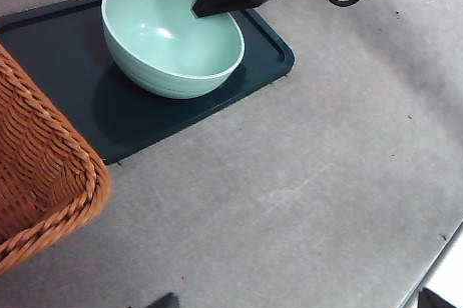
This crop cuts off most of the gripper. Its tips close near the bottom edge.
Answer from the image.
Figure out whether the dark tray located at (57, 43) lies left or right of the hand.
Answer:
Left.
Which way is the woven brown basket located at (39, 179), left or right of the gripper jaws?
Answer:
Left.
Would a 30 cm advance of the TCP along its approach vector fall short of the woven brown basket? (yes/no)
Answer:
No.
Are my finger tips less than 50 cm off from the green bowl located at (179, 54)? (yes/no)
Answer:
Yes.
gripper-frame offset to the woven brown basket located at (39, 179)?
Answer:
18.6 cm to the left, then 3.3 cm down, then 20.3 cm forward.
